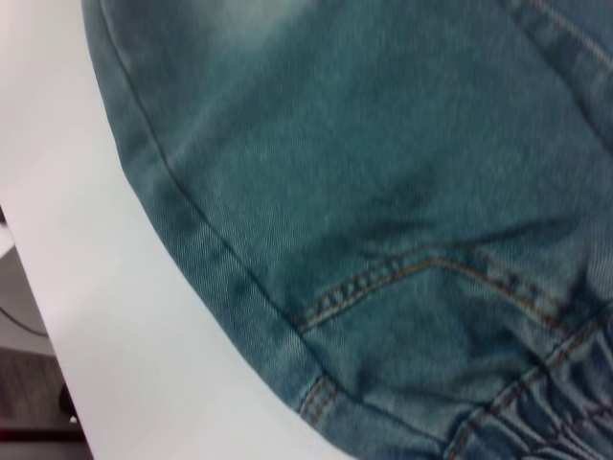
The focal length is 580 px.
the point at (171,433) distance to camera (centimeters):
26.4
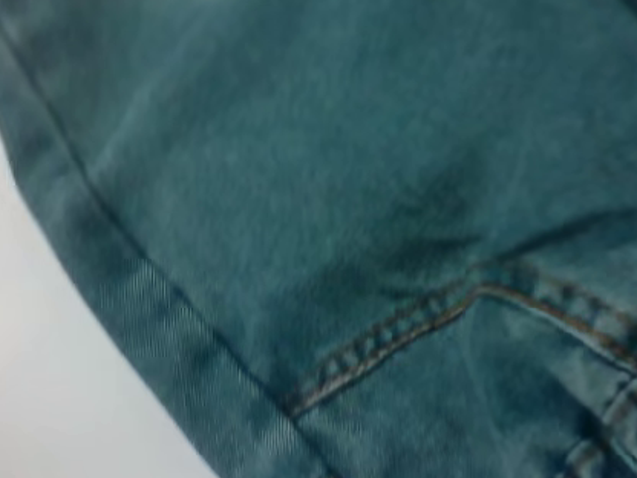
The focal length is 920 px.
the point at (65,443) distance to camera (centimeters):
30.1
